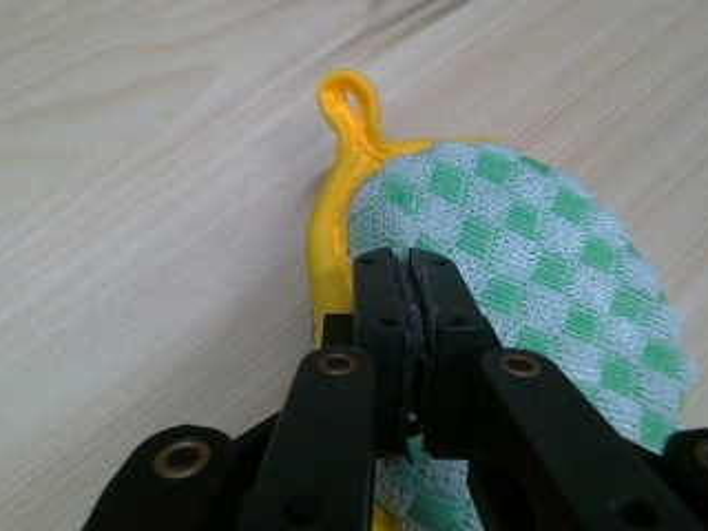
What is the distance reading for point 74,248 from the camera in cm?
14.7

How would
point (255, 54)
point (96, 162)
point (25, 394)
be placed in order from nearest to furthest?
point (25, 394), point (96, 162), point (255, 54)

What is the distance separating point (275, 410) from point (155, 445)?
0.081 metres

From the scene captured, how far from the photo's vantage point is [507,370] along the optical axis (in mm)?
72

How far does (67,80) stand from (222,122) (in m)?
0.054

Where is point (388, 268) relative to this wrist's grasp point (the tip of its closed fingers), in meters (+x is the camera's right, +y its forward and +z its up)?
(-0.003, -0.006, 0.007)

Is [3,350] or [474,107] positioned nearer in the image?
[3,350]

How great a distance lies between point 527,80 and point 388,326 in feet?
0.482

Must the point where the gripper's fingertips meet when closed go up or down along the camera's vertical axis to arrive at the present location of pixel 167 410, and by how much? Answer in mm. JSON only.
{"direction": "down", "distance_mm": 34}

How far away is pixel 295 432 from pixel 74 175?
5.29 inches

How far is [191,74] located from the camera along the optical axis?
0.171 m

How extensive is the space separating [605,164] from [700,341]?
7.1 cm

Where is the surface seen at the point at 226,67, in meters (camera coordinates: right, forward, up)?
(-0.046, 0.173, 0.072)

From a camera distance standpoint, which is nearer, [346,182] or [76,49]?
[346,182]

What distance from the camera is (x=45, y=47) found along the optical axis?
167 millimetres

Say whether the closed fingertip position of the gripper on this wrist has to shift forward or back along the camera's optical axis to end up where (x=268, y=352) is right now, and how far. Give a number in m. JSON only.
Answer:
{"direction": "forward", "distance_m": 0.031}

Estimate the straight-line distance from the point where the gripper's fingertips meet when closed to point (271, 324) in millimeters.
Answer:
50

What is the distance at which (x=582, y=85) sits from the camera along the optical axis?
0.628ft

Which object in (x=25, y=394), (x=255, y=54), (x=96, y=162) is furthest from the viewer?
(x=255, y=54)

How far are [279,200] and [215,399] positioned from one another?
66 millimetres

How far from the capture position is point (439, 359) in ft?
0.268

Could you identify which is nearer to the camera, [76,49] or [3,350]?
[3,350]

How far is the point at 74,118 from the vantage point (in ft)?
0.525

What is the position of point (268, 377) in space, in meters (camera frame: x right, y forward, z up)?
(-0.025, 0.142, -0.033)

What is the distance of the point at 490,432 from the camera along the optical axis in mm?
71

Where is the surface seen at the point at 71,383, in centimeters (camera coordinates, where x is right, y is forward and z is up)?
(-7.9, 13.5, -3.3)

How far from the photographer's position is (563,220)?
15.0cm
